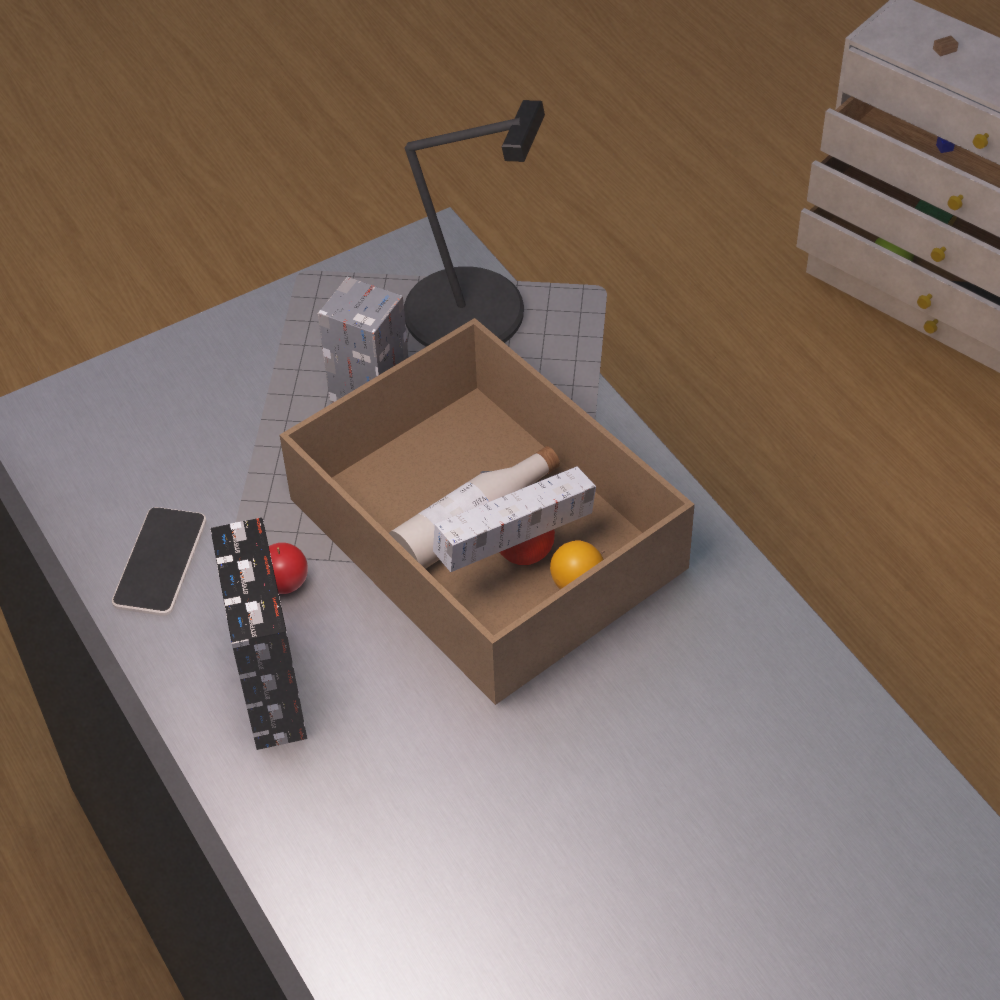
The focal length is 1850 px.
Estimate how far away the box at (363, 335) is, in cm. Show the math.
Real span ≈ 12.2 cm
Edge pixels: (356, 280), (370, 379)
Apparent span = √((370 - 356)² + (379 - 280)²) = 100 px
Distance from the camera = focal length × real span / apparent span = 1850 × 12.2 / 100 = 225.7 cm
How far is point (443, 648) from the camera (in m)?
2.140
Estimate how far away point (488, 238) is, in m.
3.953
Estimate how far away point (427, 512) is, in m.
2.204
